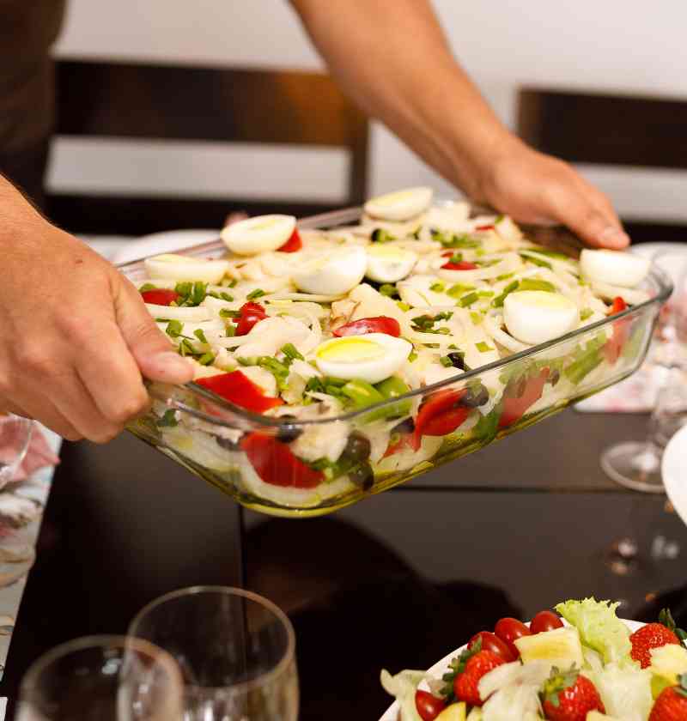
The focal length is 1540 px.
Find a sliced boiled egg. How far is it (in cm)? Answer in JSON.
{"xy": [362, 356], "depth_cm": 93.4}
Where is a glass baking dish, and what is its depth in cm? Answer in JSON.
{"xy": [489, 418], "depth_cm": 98.1}
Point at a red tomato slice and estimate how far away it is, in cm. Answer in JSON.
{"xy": [240, 391], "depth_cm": 91.8}
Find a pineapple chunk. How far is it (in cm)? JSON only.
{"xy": [553, 647], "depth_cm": 81.8}
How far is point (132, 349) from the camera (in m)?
0.87
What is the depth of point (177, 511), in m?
1.10
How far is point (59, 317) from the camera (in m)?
0.87
